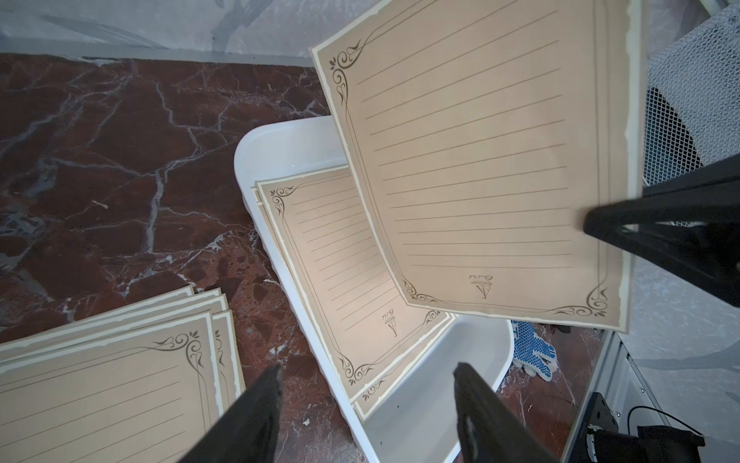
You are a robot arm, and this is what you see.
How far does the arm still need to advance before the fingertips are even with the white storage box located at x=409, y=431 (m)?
0.097
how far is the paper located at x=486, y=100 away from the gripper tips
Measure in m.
0.157
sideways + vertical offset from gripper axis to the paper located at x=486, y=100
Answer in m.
0.073 to the right, then 0.083 up
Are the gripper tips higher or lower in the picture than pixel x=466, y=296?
lower
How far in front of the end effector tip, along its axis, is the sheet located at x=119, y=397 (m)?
0.061
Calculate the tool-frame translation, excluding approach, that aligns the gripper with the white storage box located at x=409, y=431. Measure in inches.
1.8 to the right, then 8.8 down
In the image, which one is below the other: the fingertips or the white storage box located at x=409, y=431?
the white storage box located at x=409, y=431
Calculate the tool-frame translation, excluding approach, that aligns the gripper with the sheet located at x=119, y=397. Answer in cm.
19.1 to the left, then 10.9 down
